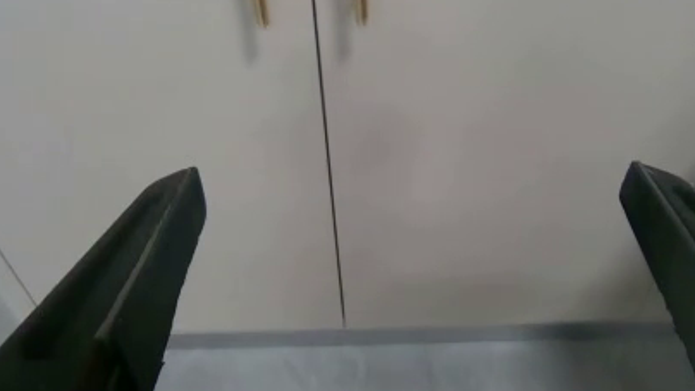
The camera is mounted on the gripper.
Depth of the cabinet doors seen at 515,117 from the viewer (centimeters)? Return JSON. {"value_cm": 56}
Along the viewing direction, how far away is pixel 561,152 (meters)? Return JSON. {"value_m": 0.59}
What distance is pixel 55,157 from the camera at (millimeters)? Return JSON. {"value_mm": 584}
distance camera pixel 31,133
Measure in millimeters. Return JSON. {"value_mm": 563}
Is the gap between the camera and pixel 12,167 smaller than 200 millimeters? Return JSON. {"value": false}
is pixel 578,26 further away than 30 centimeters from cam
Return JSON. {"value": true}
